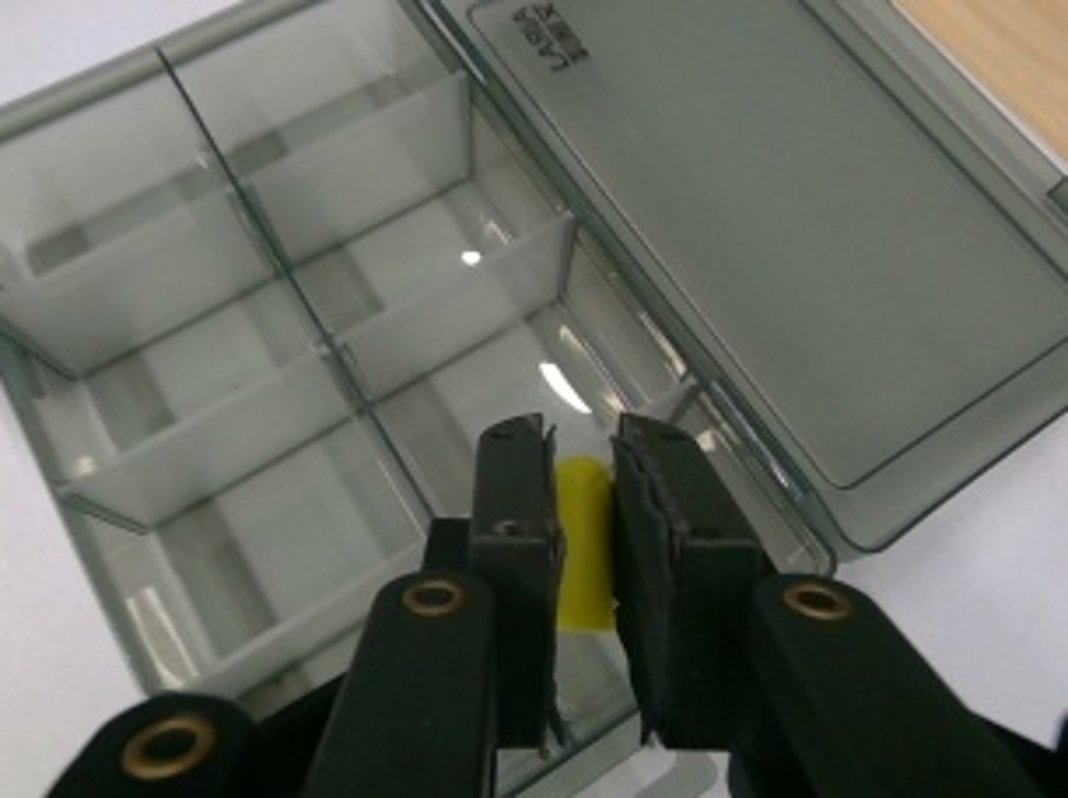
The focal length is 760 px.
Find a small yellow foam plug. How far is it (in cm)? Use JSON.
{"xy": [583, 484], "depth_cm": 9.0}
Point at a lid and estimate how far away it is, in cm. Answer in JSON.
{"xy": [905, 278], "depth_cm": 21.0}
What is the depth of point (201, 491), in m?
0.19
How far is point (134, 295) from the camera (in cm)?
19.0
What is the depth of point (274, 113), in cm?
22.6
